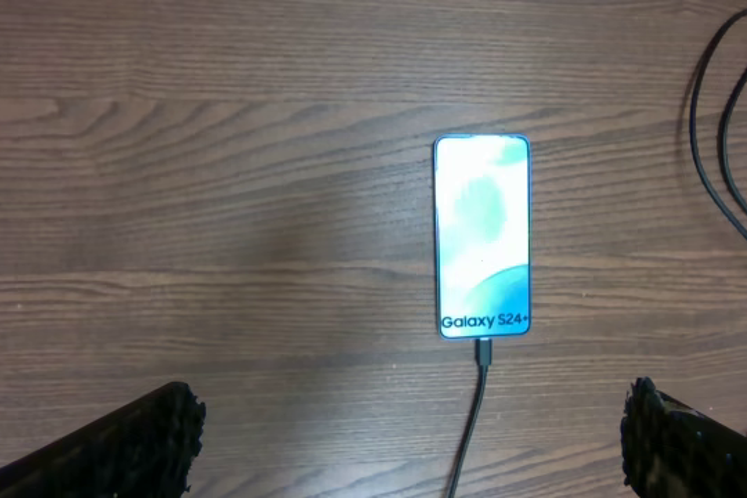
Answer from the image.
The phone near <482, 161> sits 27.5 cm from the gripper's fingertips.
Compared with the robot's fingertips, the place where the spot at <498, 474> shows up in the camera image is lower.
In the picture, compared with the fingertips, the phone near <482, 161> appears higher.
